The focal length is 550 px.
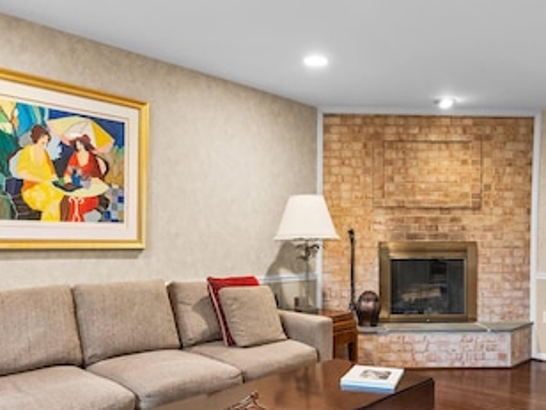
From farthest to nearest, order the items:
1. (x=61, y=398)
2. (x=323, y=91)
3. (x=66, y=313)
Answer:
(x=323, y=91), (x=66, y=313), (x=61, y=398)

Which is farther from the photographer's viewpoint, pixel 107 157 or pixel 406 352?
pixel 406 352

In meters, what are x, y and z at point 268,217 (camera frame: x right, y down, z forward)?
(-0.03, 0.11, 4.67)

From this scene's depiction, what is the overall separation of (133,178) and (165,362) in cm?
131

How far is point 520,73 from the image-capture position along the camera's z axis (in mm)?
4063

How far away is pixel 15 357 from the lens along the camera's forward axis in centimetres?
277

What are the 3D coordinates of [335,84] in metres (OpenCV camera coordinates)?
(0.51, -0.95, 4.46)

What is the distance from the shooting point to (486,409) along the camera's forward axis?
357cm

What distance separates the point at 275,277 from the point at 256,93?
1.54 m

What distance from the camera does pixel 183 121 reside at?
4.07 m

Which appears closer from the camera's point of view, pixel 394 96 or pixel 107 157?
pixel 107 157

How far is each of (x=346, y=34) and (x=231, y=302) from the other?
182 centimetres

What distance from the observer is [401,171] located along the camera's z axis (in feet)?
17.0

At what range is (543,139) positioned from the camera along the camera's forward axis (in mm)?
5135

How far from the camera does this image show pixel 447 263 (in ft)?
17.0

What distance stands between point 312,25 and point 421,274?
9.22 feet

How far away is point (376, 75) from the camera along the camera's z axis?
4.20 metres

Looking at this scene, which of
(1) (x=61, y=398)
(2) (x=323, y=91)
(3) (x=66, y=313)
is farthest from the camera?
(2) (x=323, y=91)

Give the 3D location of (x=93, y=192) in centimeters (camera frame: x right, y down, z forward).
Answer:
(-111, -7, 349)

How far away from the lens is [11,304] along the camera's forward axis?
9.47ft

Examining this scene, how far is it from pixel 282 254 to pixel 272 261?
0.16m

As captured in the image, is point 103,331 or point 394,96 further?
point 394,96

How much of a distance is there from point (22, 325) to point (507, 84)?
3.82 m
